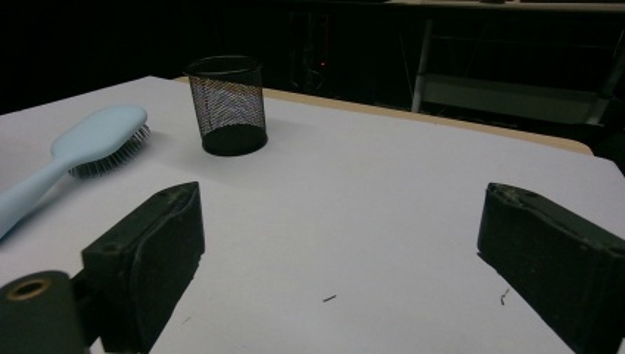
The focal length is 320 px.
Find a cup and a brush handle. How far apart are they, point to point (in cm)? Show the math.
Cup: at (224, 77), depth ≈ 33.1 cm
Brush handle: at (19, 196), depth ≈ 27.8 cm
Offset in the image plane ≈ 20.4 cm
Depth offset = 33.1 − 27.8 = 5.3 cm
Straight-line distance = √(offset in the image plane² + depth offset²) = √(20.4² + 5.3²) = 21.1 cm
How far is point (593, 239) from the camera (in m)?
0.061
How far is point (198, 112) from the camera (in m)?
0.368
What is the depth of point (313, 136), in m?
0.425
